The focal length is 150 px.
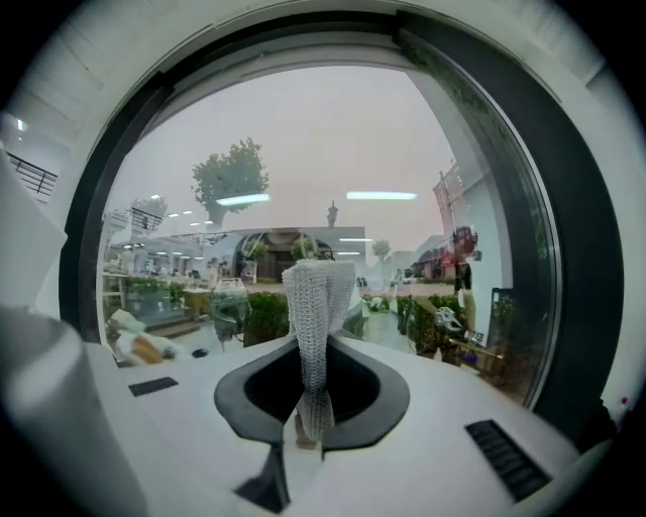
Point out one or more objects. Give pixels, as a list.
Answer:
- cloth (318,304)

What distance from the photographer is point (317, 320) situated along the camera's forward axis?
0.239 metres
